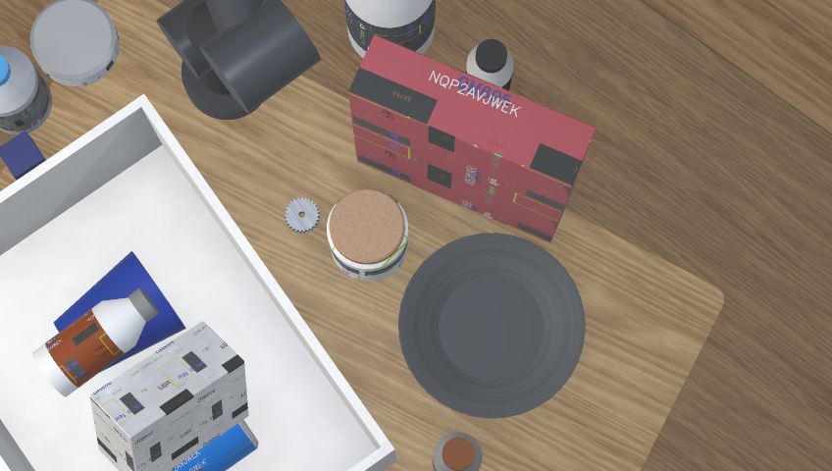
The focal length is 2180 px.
The image puts the bottle at <94, 340> at a depth of 200 cm.
The depth of the gear at <297, 210> is 215 cm.
The camera is separated from the box at <171, 402> by 194 cm.
The image puts the can at <75, 41> at a depth of 215 cm.
